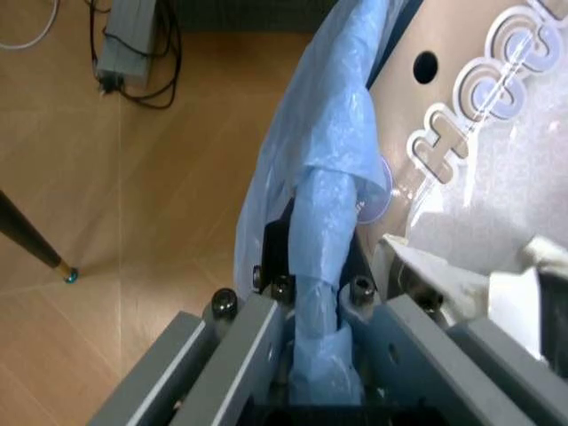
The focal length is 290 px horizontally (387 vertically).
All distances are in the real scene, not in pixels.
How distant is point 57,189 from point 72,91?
0.769ft

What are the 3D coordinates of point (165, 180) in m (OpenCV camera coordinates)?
(-0.336, -0.075, 0.838)

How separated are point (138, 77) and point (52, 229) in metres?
0.396

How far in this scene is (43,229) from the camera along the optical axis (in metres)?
0.753

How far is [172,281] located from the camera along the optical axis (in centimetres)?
77.7

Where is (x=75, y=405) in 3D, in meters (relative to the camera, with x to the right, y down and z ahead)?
(-0.486, 0.336, 0.677)

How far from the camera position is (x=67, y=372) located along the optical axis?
27.11 inches

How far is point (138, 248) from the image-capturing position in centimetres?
78.2

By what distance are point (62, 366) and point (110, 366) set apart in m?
0.107

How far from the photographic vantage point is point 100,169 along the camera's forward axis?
81.3 cm

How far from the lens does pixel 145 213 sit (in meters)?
0.806

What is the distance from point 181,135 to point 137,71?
191 mm

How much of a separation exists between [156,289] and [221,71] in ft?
1.820

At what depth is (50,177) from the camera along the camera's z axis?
78.6 cm

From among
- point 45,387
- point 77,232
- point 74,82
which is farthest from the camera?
point 74,82

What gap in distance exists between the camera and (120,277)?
75.7cm

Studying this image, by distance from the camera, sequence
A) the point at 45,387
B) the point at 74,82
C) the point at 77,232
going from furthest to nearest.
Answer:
the point at 74,82 > the point at 77,232 > the point at 45,387

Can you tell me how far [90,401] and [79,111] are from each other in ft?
1.967

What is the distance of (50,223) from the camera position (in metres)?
0.759

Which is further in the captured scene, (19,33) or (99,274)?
(19,33)

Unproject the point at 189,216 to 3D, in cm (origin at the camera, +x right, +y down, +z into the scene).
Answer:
(-26.2, 0.4, 82.5)

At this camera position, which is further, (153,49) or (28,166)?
(153,49)
